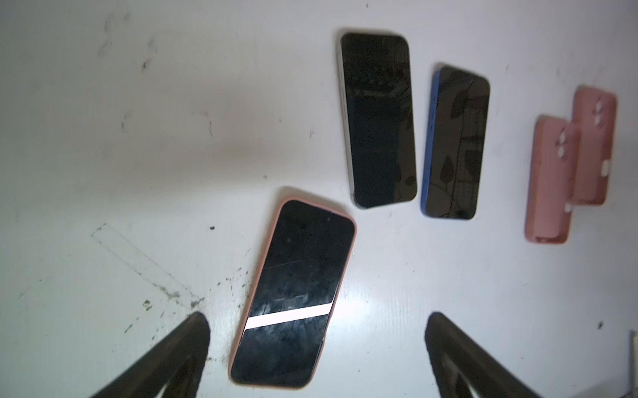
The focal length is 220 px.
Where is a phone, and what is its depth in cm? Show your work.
Pixel: (277, 347)
Edges: (254, 286), (332, 310)
Apparent span = sqrt((332 - 254)**2 + (310 - 286)**2) = 82 px
Actual span ~ 7.3 cm
Depth = focal length * actual span / apparent span = 220 * 7.3 / 82 = 19.6 cm
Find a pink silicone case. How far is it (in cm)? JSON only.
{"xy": [557, 134], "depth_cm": 29.3}
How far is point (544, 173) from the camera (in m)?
0.289
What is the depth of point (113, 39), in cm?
15.1
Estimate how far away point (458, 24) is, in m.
0.240
